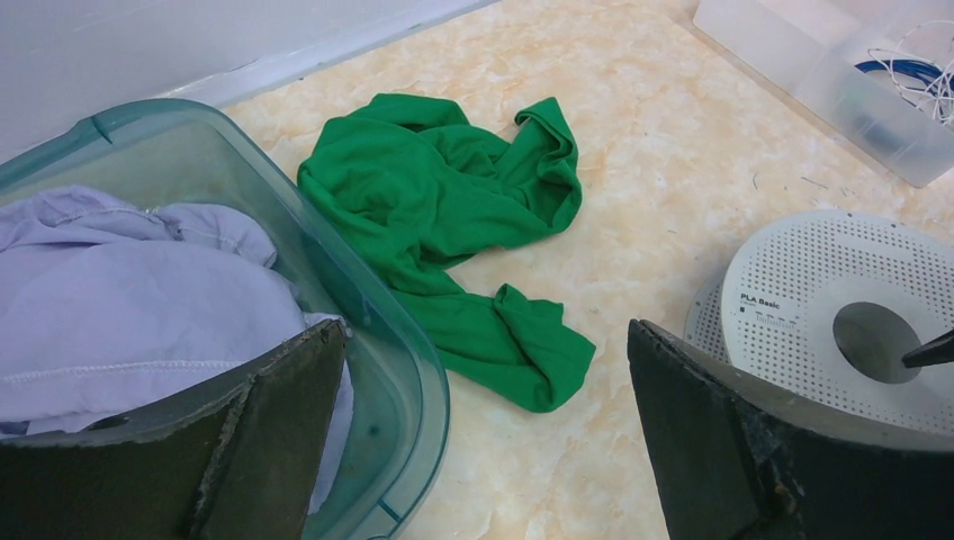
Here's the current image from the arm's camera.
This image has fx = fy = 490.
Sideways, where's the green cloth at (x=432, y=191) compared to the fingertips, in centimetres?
4 centimetres to the left
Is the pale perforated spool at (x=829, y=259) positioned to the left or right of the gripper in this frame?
Right
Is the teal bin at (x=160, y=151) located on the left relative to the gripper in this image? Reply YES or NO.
YES
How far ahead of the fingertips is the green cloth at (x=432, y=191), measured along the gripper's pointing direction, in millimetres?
203 millimetres
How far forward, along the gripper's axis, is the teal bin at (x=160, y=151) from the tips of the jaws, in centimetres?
23 centimetres
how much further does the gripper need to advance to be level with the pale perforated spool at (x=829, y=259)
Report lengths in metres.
0.14 metres
